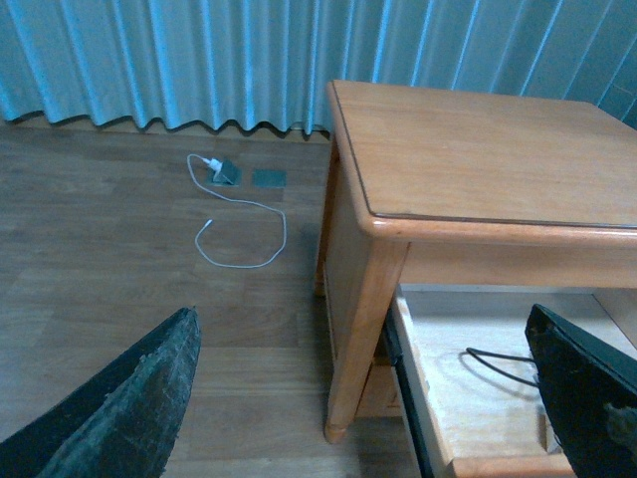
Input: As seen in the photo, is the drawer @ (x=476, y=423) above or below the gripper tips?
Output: In the photo, the drawer @ (x=476, y=423) is below the gripper tips.
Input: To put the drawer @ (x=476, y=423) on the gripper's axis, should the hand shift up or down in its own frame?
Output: Move the gripper down.
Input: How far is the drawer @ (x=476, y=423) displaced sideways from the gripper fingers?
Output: 16.6 cm right or so.
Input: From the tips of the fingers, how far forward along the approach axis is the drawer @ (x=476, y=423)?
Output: It's 20.0 cm.
